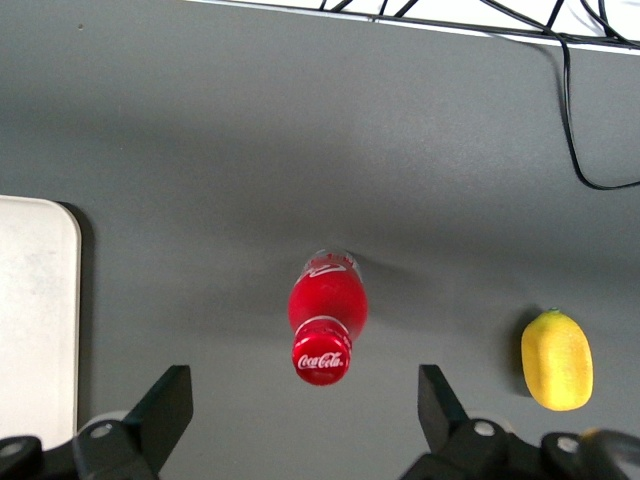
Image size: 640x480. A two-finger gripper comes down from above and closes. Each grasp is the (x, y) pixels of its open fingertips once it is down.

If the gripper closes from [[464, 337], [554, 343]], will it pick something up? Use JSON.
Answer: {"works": false, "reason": "finger_hits_object"}

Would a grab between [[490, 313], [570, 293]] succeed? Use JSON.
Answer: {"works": false, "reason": "slips"}

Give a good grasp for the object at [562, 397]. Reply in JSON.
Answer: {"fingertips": [[502, 354], [593, 358]]}

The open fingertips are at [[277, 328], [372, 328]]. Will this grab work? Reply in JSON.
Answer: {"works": true}

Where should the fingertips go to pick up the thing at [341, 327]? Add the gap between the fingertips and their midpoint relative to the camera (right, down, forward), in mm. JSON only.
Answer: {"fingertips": [[277, 332], [371, 337]], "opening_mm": 49, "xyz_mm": [0, 49, 200]}

